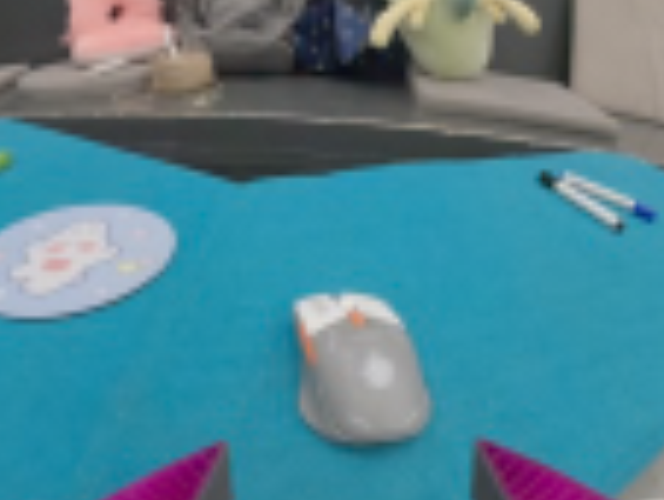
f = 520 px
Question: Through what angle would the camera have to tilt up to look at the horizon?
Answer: 28°

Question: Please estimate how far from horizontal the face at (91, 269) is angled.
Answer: 2°

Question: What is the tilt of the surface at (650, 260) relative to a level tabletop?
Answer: 0°

